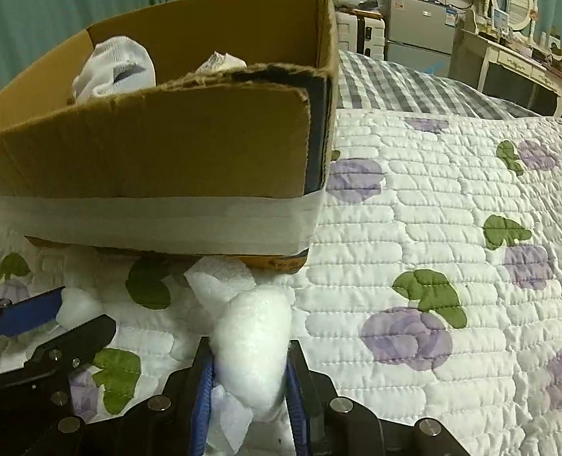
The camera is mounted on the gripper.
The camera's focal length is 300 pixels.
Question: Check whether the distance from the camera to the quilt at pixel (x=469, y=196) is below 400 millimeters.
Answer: yes

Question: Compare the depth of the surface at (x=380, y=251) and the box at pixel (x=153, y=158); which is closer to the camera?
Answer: The box at pixel (x=153, y=158), by the look of it.

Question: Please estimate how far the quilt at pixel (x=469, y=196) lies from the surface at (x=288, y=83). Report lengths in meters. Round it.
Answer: Roughly 0.18 meters in a straight line.

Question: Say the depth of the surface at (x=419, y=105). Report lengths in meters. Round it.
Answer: That's 0.27 meters.

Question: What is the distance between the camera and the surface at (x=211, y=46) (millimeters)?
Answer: Its depth is about 220 millimeters.

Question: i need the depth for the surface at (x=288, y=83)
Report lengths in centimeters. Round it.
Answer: About 8 centimeters from the camera.

